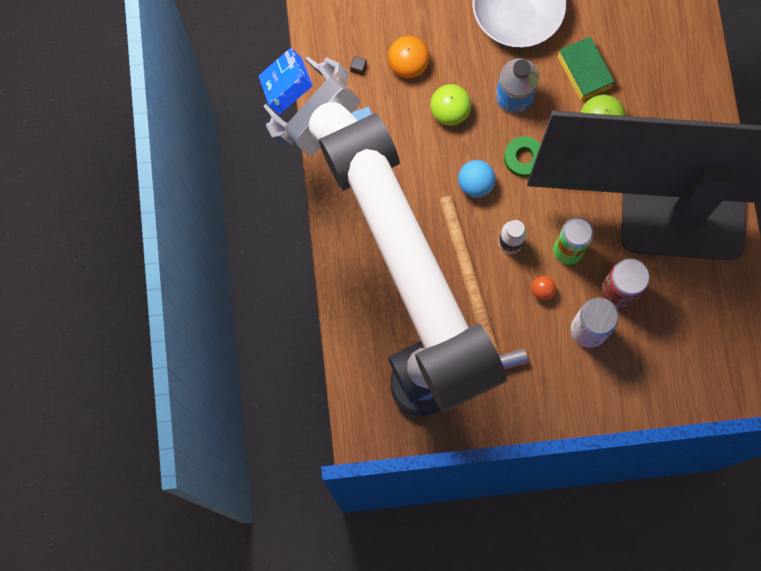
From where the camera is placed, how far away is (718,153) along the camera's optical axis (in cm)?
207.3

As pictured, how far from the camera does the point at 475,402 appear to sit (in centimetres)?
233.2

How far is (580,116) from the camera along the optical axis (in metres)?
1.965

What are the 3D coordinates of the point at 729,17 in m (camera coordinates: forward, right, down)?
(3.137, 0.820, -0.629)

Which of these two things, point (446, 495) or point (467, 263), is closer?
point (467, 263)

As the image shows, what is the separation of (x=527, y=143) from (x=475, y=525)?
908 millimetres

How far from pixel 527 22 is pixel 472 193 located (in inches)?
14.22

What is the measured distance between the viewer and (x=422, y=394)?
212.8cm

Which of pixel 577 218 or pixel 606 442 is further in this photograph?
pixel 577 218

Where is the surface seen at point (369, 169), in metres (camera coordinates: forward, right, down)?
(1.871, -0.015, -0.163)

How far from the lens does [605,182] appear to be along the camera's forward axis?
2.263 metres

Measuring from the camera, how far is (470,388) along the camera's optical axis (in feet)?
5.512

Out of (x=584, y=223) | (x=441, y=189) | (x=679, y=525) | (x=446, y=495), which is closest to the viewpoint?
(x=584, y=223)

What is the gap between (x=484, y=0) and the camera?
97.36 inches

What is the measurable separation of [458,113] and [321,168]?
268 mm

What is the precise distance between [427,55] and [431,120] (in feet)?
0.381

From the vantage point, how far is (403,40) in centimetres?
241.1
